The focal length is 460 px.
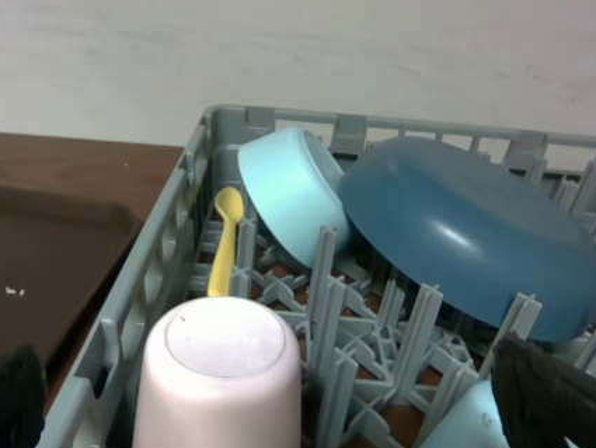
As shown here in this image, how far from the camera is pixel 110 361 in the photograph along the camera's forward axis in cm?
19.7

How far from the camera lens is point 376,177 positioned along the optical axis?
32.4cm

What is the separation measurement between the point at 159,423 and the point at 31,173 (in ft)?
1.505

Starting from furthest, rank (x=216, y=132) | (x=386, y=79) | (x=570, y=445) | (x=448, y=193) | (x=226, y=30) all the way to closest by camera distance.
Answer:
(x=386, y=79) > (x=226, y=30) > (x=216, y=132) > (x=448, y=193) > (x=570, y=445)

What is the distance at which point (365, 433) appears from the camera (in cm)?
26.9

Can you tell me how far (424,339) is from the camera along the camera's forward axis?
278mm

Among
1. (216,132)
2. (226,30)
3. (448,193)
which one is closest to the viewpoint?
(448,193)

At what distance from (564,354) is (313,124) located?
0.298 m

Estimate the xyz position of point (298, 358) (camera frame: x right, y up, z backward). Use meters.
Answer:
(0.000, -0.049, -0.169)

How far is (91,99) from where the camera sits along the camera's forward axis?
575 mm

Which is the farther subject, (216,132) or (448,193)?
(216,132)

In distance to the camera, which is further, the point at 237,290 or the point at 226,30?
the point at 226,30

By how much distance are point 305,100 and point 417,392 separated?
1.313ft

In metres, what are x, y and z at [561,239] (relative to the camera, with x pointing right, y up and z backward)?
(0.170, -0.010, -0.310)

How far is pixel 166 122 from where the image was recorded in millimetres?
595

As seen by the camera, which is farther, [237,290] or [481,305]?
[237,290]

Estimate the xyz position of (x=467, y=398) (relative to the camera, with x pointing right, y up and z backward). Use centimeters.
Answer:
(6.4, -6.6, -17.9)

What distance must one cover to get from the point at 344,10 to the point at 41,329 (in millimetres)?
461

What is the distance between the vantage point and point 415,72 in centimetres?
57.3

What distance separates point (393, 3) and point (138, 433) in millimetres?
526

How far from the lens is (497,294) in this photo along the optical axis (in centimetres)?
27.5

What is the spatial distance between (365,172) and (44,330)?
0.839 feet

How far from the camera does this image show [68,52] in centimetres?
54.4
